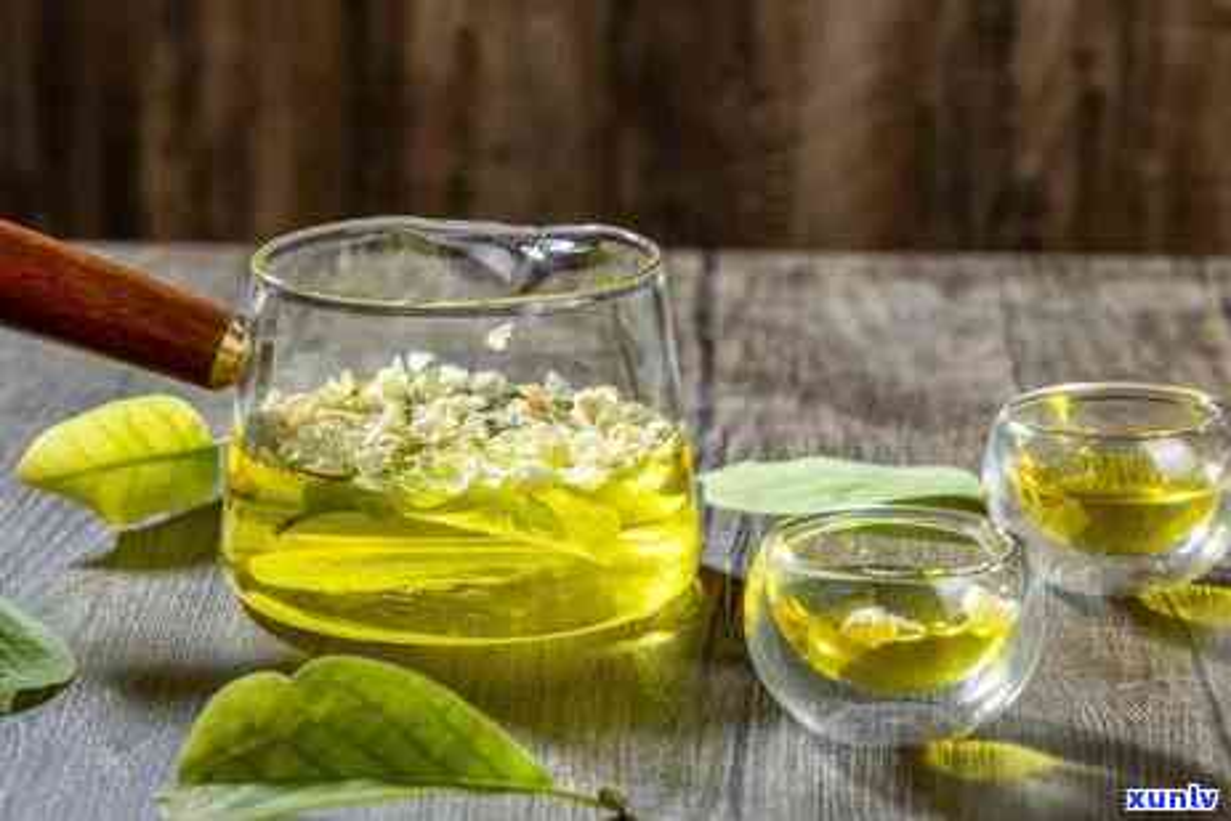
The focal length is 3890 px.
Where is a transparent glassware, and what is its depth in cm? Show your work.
Location: (458, 437)
Endpoints: (235, 426), (692, 453)
Apparent size = √((692 - 235)² + (453 - 426)²) = 458 px
Real size ≈ 10.3 cm
Distance from the camera = focal length · real size / apparent size = 3890 · 10.3 / 458 = 87.5 cm
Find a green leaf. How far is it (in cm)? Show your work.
Location: (836, 487)
Endpoints: (703, 484), (979, 487)
Apparent size = √((979 - 703)² + (487 - 484)²) = 276 px
Real size ≈ 6.8 cm
Distance from the camera = focal length · real size / apparent size = 3890 · 6.8 / 276 = 95.8 cm
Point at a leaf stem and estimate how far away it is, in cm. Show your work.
Location: (596, 801)
Endpoints: (543, 790), (631, 809)
Apparent size = √((631 - 543)² + (809 - 790)²) = 90 px
Real size ≈ 1.8 cm
Distance from the camera = focal length · real size / apparent size = 3890 · 1.8 / 90 = 77.8 cm
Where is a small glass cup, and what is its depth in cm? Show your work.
Location: (892, 623)
Endpoints: (745, 615), (1043, 631)
Apparent size = √((1043 - 745)² + (631 - 615)²) = 298 px
Real size ≈ 6.2 cm
Distance from the camera = focal length · real size / apparent size = 3890 · 6.2 / 298 = 80.9 cm
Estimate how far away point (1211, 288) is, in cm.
121.7
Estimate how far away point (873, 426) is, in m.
1.06
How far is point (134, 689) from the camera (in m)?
0.85
